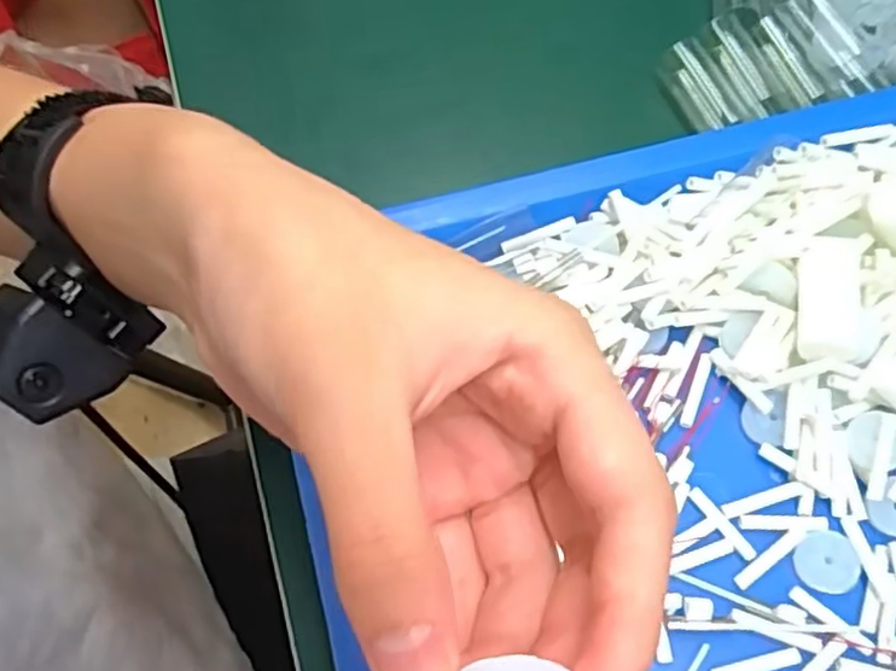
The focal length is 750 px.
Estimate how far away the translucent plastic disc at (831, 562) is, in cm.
25.9
